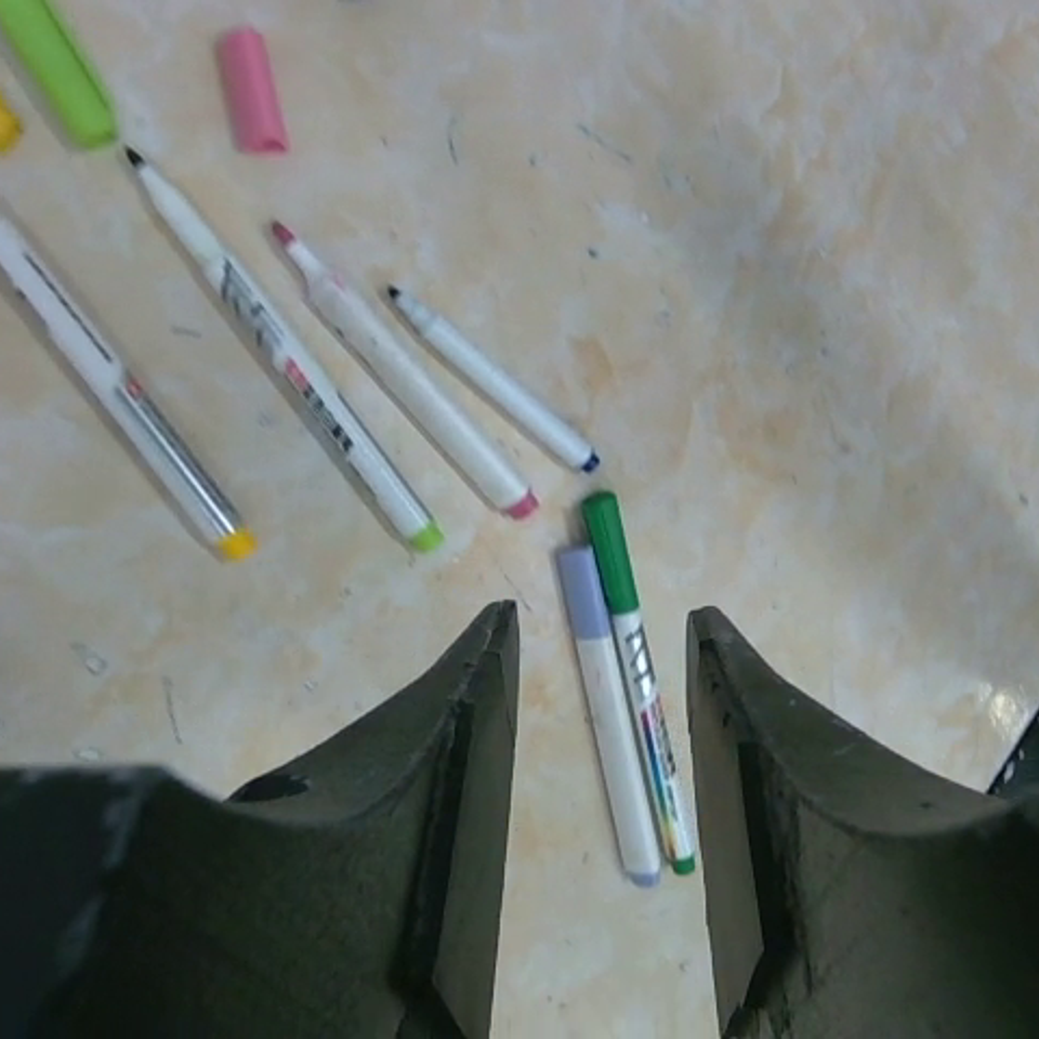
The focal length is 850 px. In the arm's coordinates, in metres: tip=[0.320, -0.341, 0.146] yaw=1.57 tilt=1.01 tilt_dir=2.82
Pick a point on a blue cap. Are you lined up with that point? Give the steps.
Blue cap: at (587, 615)
Spot straight below the gripper: (428, 605)
Offset right in the picture ≈ 0.052 m
Offset up in the picture ≈ -0.004 m
Picture right, in the arm's axes = (cos(yaw), sin(yaw)) = (cos(1.57), sin(1.57)) = (0.001, 1.000)
Picture up, in the arm's axes = (-sin(yaw), cos(yaw)) = (-1.000, 0.001)
Move = offset right × picture right + offset up × picture up = 0.052 × (0.001, 1.000) + (-0.004) × (-1.000, 0.001) = (0.004, 0.052) m
Target = tip + move = (0.320, -0.341) + (0.004, 0.052) = (0.324, -0.289) m
Length of the move = √(0.004² + 0.052²) = 0.052 m
Lined up (within 0.02 m)? 0.052 ≥ 0.02, so no
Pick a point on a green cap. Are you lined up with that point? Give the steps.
Green cap: at (602, 507)
Spot straight below the gripper: (428, 605)
Offset right in the picture ≈ 0.056 m
Offset up in the picture ≈ 0.032 m
Picture right, in the arm's axes = (cos(yaw), sin(yaw)) = (cos(1.57), sin(1.57)) = (0.001, 1.000)
Picture up, in the arm's axes = (-sin(yaw), cos(yaw)) = (-1.000, 0.001)
Move = offset right × picture right + offset up × picture up = 0.056 × (0.001, 1.000) + 0.032 × (-1.000, 0.001) = (-0.032, 0.056) m
Target = tip + move = (0.320, -0.341) + (-0.032, 0.056) = (0.288, -0.285) m
Length of the move = √((-0.032)² + 0.056²) = 0.064 m
Lined up (within 0.02 m)? 0.064 ≥ 0.02, so no
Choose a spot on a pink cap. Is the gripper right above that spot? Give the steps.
Pink cap: at (247, 74)
Spot straight below the gripper: (428, 605)
Offset right in the picture ≈ -0.057 m
Offset up in the picture ≈ 0.148 m
Picture right, in the arm's axes = (cos(yaw), sin(yaw)) = (cos(1.57), sin(1.57)) = (0.001, 1.000)
Picture up, in the arm's axes = (-sin(yaw), cos(yaw)) = (-1.000, 0.001)
Move = offset right × picture right + offset up × picture up = -0.057 × (0.001, 1.000) + 0.148 × (-1.000, 0.001) = (-0.148, -0.057) m
Target = tip + move = (0.320, -0.341) + (-0.148, -0.057) = (0.172, -0.398) m
Length of the move = √((-0.148)² + (-0.057)²) = 0.159 m
Lined up (within 0.02 m)? 0.159 ≥ 0.02, so no
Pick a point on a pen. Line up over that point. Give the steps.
Pen: at (338, 427)
Spot straight below the gripper: (428, 605)
Offset right in the picture ≈ -0.030 m
Offset up in the picture ≈ 0.052 m
Picture right, in the arm's axes = (cos(yaw), sin(yaw)) = (cos(1.57), sin(1.57)) = (0.001, 1.000)
Picture up, in the arm's axes = (-sin(yaw), cos(yaw)) = (-1.000, 0.001)
Move = offset right × picture right + offset up × picture up = -0.030 × (0.001, 1.000) + 0.052 × (-1.000, 0.001) = (-0.052, -0.030) m
Target = tip + move = (0.320, -0.341) + (-0.052, -0.030) = (0.268, -0.371) m
Length of the move = √((-0.052)² + (-0.030)²) = 0.060 m
Lined up already (within 0.02 m)? 0.060 ≥ 0.02, so no
